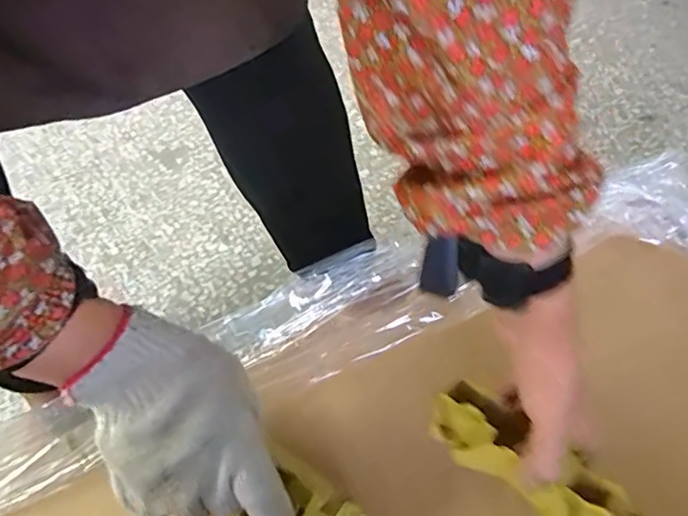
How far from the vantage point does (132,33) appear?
1.541 ft

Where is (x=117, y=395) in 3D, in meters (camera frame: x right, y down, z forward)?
(-0.136, 0.084, 0.365)

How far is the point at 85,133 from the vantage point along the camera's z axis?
1.22 metres

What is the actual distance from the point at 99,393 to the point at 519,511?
32.6cm

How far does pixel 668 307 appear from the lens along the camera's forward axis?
1.800 ft

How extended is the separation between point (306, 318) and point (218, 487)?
0.21m

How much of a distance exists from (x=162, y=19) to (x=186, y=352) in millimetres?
272

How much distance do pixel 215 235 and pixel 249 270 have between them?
107 millimetres

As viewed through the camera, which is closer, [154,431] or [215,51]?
[154,431]

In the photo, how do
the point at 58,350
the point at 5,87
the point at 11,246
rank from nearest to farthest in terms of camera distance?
the point at 11,246 < the point at 58,350 < the point at 5,87

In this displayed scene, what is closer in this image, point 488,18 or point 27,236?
point 488,18

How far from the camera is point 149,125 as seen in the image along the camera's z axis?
1.21 m

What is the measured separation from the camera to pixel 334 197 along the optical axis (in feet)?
2.18

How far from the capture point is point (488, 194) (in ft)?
0.89

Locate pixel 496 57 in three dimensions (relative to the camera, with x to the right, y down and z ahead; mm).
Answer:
(71, -93, 246)

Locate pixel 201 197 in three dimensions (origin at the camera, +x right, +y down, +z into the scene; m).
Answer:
(-0.252, -0.113, 1.049)

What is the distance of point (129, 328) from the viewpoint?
36.6 cm

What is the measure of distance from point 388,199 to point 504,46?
0.74m

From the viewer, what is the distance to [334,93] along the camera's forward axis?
0.61 metres

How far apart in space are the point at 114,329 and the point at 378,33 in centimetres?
23.8

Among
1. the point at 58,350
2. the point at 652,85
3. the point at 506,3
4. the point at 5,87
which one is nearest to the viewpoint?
the point at 506,3

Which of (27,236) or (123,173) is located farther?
(123,173)

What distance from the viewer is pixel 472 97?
0.819 feet
